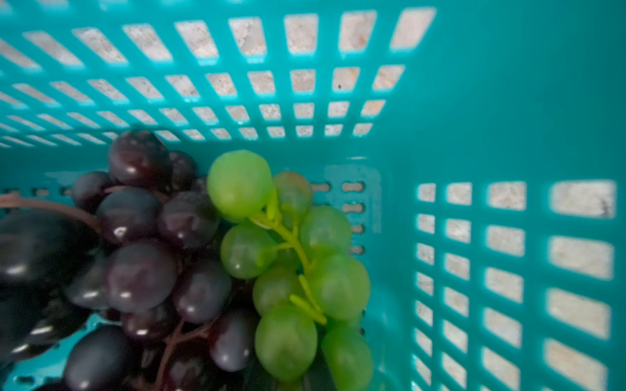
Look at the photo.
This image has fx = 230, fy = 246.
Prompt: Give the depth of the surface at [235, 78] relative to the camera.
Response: About 79 millimetres.

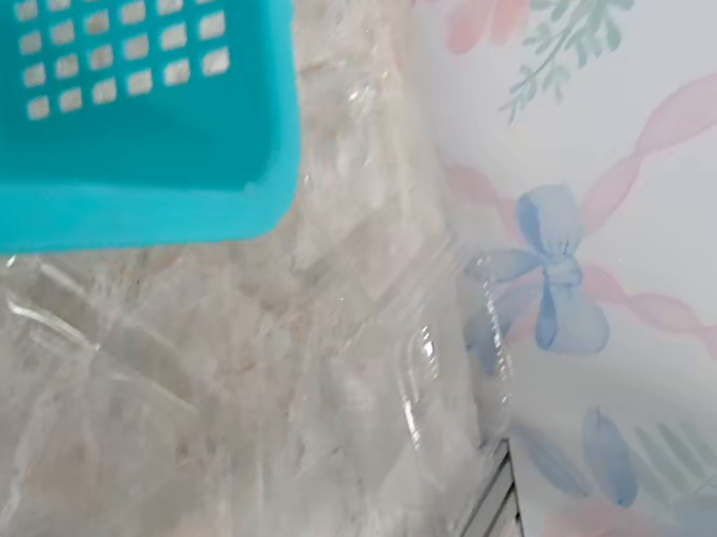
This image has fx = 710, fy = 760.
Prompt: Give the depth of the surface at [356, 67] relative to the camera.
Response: About 495 millimetres.

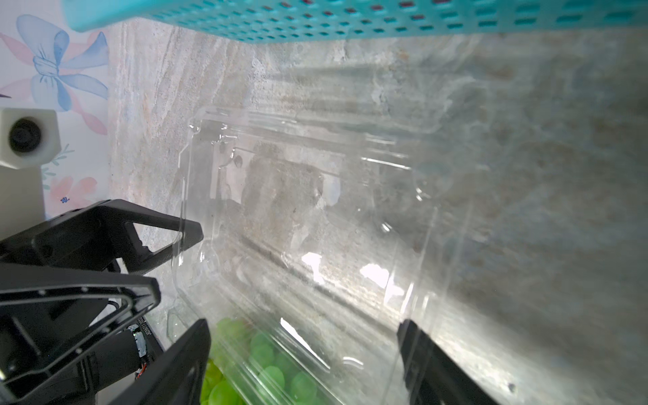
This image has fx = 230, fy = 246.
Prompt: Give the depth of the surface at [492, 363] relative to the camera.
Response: About 105 millimetres.

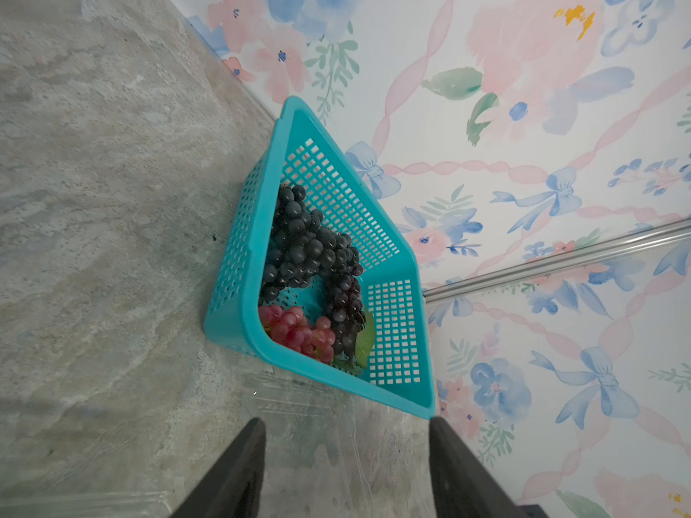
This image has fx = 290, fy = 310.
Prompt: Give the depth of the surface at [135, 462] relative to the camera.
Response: About 194 millimetres.

